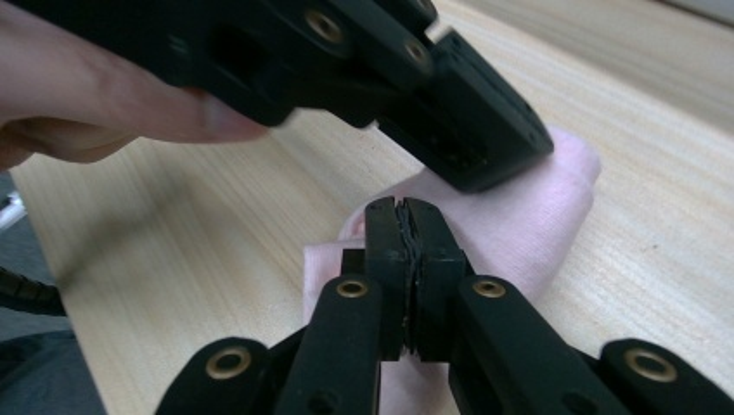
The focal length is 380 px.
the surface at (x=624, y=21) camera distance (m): 0.152
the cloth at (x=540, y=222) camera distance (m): 0.094
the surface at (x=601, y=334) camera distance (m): 0.106
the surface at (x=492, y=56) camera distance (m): 0.158
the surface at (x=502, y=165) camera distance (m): 0.081
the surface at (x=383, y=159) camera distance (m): 0.147
